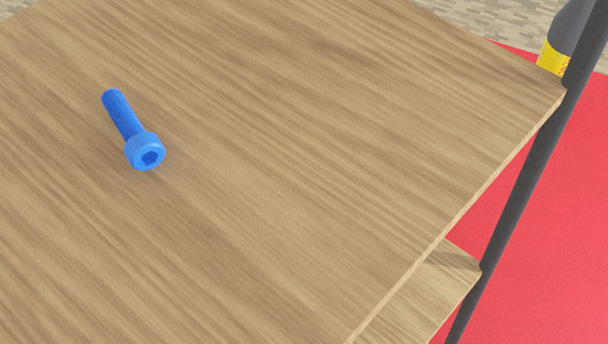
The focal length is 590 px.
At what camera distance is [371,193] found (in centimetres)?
24.7

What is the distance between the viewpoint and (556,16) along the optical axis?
2.201 ft

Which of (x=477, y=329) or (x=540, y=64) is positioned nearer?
(x=477, y=329)

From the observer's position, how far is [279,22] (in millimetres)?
314

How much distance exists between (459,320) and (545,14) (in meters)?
1.78

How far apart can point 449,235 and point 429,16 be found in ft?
1.31

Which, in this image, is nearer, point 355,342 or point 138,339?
point 138,339

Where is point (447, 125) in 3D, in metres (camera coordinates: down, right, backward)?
(-0.021, 0.065, -0.268)

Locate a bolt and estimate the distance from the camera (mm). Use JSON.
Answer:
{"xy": [135, 136], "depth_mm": 248}

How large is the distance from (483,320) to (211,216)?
17.69 inches

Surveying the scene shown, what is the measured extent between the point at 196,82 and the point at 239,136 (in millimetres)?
42

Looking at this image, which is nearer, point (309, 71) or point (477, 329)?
point (309, 71)

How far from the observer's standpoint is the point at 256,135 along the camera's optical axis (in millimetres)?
267

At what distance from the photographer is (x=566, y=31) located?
657 millimetres

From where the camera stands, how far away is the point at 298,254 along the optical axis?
0.23 meters

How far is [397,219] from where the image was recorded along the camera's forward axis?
239 mm

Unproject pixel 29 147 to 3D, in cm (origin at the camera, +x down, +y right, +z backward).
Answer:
(-1.1, -12.3, -26.6)

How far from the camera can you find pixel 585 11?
63.7 cm
